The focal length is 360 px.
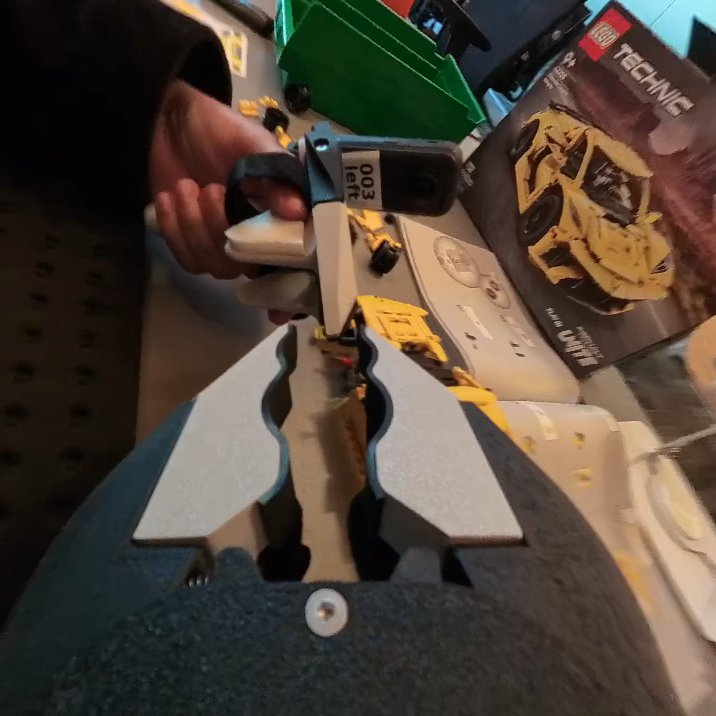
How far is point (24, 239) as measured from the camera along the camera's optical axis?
187 mm

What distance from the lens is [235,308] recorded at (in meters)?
0.267

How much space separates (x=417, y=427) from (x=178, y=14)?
0.258 meters

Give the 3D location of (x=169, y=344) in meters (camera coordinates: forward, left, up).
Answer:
(0.225, 0.125, 0.008)

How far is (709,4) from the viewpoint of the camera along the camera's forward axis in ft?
10.903

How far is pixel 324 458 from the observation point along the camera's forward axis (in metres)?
0.245

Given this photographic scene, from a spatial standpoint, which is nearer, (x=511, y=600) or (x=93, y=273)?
(x=511, y=600)

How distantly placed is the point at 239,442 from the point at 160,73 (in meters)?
0.222

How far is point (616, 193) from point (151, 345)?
1.769 ft

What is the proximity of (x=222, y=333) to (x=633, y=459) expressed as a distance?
516mm

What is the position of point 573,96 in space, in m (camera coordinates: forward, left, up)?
(0.491, -0.274, 0.335)

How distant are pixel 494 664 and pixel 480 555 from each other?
0.017 m

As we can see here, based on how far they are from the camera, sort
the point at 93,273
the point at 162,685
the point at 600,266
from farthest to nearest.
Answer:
1. the point at 600,266
2. the point at 93,273
3. the point at 162,685

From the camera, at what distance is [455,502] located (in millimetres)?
69

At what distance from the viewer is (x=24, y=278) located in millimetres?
178

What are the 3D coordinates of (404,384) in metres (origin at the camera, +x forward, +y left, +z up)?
(0.101, -0.012, -0.008)

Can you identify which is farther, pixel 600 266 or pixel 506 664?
pixel 600 266

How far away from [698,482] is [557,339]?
2.490 meters

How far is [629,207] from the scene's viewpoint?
0.454 m

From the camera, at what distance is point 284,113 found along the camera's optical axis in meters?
0.459

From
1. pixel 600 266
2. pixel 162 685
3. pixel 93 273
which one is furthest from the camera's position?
pixel 600 266

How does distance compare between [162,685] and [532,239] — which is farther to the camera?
[532,239]

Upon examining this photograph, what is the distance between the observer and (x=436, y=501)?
0.228 ft
